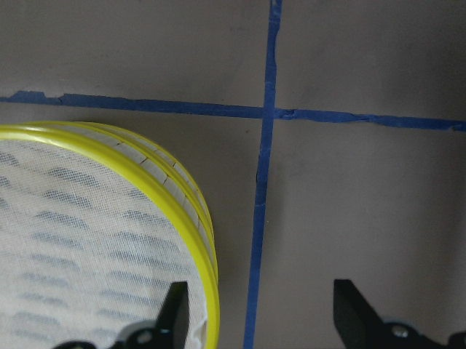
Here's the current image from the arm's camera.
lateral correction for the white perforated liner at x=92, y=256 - Left.
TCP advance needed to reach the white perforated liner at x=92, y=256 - 0.060 m.
